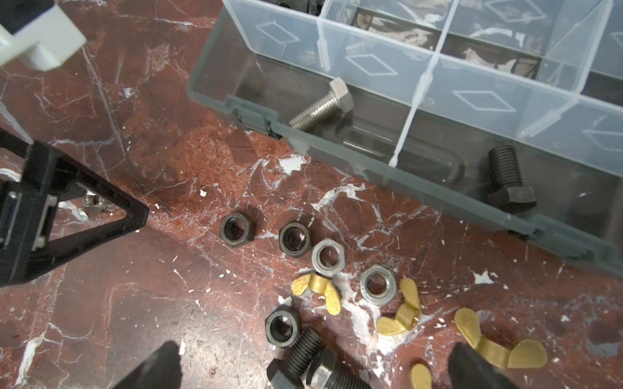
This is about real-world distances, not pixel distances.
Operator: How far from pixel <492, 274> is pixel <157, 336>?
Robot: About 9.9 in.
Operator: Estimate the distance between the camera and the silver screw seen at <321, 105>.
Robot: About 8.0 in.
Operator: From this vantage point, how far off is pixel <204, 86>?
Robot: About 7.8 in.
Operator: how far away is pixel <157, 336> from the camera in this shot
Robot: About 8.3 in.
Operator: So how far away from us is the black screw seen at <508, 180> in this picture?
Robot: About 6.8 in.
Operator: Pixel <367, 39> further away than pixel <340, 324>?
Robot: No.
